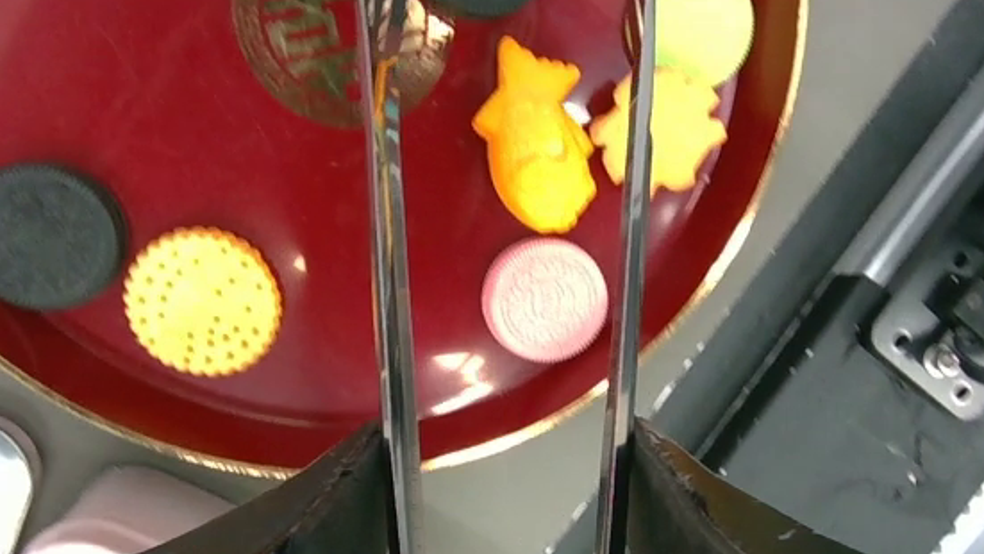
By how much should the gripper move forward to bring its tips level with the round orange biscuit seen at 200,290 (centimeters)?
7.5 centimeters or so.
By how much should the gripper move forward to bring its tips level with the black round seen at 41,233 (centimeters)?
7.8 centimeters or so.
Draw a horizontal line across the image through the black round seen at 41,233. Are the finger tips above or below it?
In the image, the finger tips are below the black round seen at 41,233.
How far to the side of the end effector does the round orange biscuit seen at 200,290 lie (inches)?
Roughly 3.9 inches to the left.
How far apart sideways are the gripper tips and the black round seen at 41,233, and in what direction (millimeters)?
Roughly 141 millimeters to the left.
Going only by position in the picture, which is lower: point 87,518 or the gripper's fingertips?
In the picture, point 87,518 appears lower than the gripper's fingertips.
